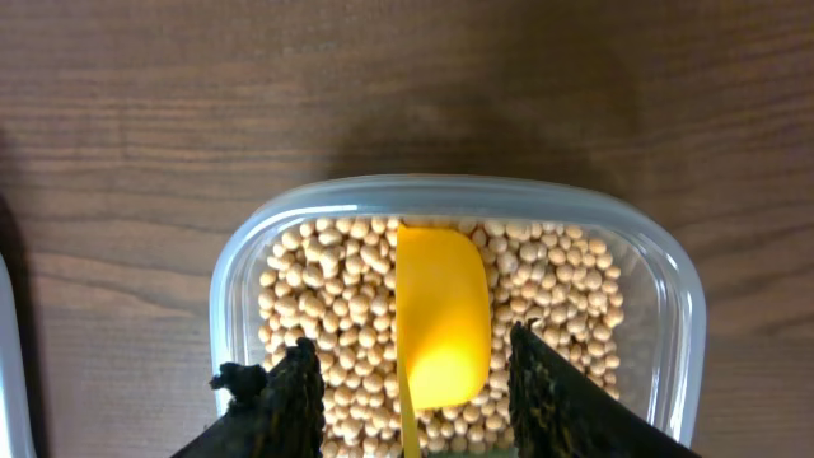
### You're trying to reach the yellow scoop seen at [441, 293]. Move left or right?
That's right.

### Along the approach direction, how far must the gripper still advance to reach the yellow scoop?
3.7 cm from the fingertips.

